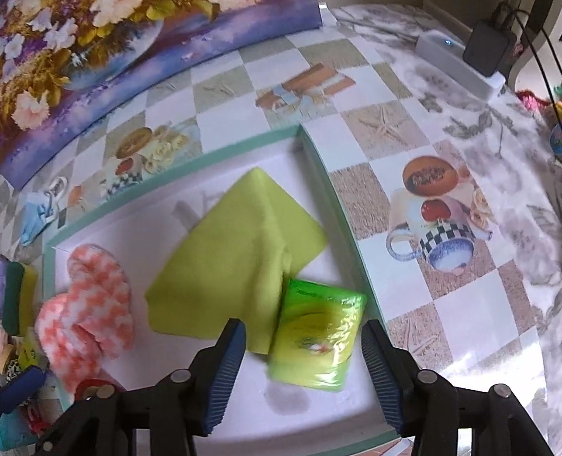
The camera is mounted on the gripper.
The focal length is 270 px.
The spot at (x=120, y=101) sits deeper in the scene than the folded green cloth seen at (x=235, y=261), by 122 mm.
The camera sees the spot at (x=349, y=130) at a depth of 224 mm.
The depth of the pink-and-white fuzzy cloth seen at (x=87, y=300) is 149 mm.
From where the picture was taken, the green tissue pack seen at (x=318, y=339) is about 144 mm away.
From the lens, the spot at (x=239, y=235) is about 188 mm away.
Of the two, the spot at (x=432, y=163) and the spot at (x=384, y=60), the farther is the spot at (x=384, y=60).
